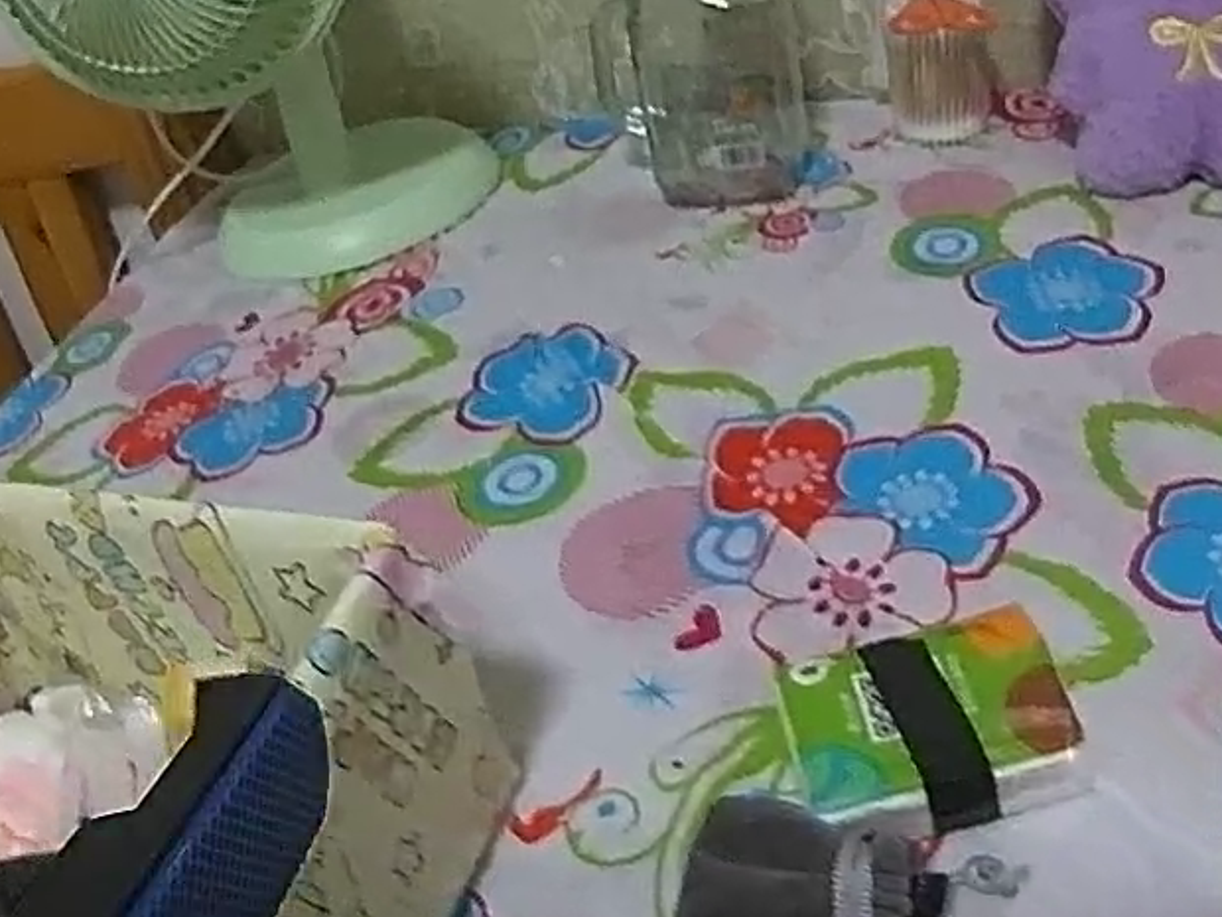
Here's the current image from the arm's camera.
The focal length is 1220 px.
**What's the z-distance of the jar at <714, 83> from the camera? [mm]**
approximately 573mm

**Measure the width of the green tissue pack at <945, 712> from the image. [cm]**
approximately 7cm

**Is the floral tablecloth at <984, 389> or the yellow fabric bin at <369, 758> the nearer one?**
the yellow fabric bin

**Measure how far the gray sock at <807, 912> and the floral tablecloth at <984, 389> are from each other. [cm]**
approximately 25cm

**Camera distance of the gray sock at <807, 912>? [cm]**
approximately 24cm

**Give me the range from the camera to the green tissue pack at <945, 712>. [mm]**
approximately 297mm

